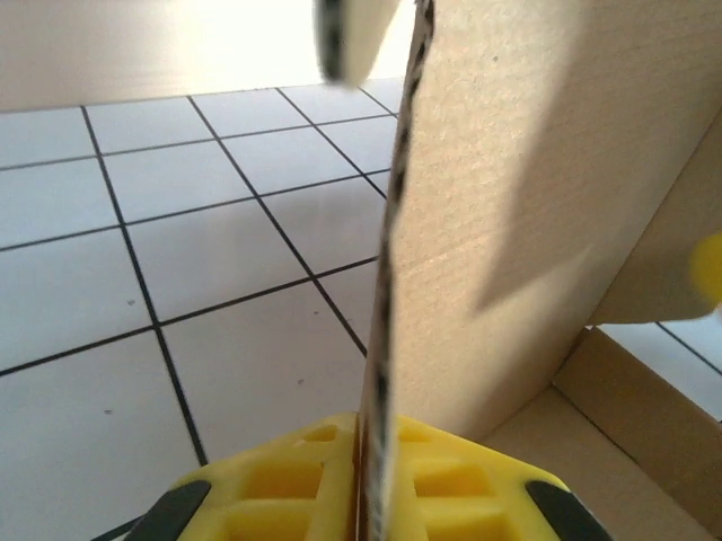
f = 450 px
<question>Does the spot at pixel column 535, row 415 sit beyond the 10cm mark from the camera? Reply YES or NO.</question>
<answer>YES.</answer>
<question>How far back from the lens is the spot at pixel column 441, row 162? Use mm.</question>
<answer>73mm.</answer>
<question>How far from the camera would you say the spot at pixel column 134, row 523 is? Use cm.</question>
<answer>18cm.</answer>
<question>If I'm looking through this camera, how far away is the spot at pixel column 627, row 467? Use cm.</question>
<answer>22cm.</answer>
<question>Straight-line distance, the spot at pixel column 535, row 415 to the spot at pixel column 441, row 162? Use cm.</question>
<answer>20cm.</answer>
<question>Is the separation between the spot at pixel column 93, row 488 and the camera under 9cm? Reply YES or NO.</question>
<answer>NO.</answer>
